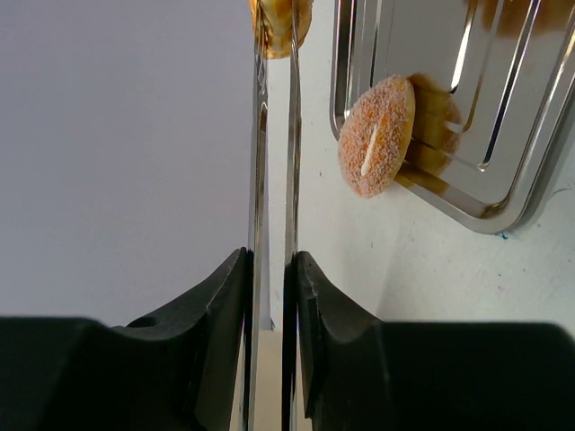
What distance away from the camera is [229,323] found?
0.10 meters

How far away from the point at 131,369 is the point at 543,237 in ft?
0.85

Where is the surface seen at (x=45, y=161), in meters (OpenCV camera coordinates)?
(-0.386, -0.095, 0.554)

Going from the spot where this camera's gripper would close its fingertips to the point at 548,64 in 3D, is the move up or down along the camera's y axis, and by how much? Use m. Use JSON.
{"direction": "up", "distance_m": 0.106}

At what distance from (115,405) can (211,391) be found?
0.133 ft

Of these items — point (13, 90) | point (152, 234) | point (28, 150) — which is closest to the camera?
point (13, 90)

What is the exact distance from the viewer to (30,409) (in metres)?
0.03

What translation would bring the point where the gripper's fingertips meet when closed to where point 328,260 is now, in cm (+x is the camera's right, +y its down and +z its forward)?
(7.0, 4.6, 40.4)

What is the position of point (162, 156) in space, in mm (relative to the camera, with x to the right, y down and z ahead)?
(-227, -116, 632)

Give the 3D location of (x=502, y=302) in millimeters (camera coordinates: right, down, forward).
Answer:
(165, 62, 267)

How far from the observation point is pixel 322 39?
0.42 m

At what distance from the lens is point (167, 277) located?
79.6 centimetres

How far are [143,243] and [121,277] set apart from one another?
3.83 inches

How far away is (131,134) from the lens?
23.14 inches

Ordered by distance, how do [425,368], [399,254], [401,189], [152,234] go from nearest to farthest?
[425,368]
[401,189]
[399,254]
[152,234]

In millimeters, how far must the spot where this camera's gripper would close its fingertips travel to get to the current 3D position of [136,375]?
103

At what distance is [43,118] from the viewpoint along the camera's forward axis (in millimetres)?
521

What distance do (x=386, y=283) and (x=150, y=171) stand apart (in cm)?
46.0

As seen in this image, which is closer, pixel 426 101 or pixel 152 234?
pixel 426 101

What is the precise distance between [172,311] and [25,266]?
0.72 m

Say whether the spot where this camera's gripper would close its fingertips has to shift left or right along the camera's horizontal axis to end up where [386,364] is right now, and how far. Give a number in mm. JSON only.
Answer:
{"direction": "right", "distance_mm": 16}

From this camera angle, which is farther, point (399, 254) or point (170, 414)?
point (399, 254)

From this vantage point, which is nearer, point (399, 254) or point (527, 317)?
point (527, 317)

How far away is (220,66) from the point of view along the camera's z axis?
585 millimetres

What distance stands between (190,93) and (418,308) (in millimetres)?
484

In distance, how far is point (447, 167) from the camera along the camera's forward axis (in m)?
0.29

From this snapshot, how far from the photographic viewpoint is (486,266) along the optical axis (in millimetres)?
275
